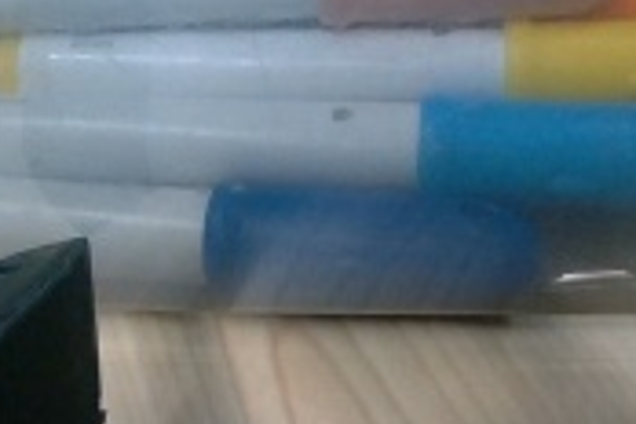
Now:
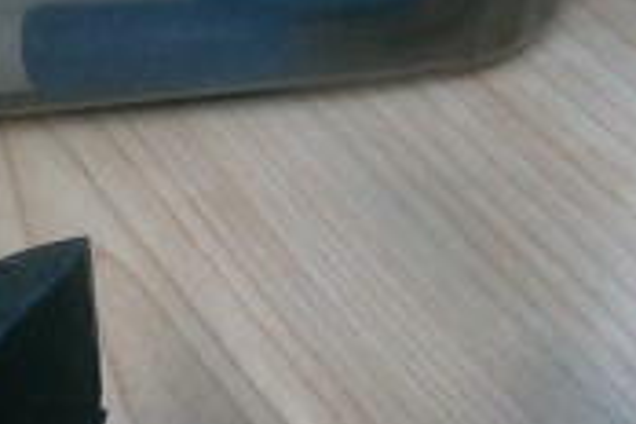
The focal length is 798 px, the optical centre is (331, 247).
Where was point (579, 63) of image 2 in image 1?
out of view
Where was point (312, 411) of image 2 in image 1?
out of view
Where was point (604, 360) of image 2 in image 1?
out of view
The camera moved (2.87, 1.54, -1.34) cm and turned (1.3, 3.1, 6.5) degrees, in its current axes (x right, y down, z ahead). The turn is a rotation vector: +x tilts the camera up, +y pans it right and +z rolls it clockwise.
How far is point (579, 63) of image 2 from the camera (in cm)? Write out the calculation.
In image 1: out of view, so can't triangulate
Estimated depth ≈ 15.4 cm
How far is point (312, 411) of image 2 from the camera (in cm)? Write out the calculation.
In image 1: out of view, so can't triangulate
Estimated depth ≈ 12.1 cm
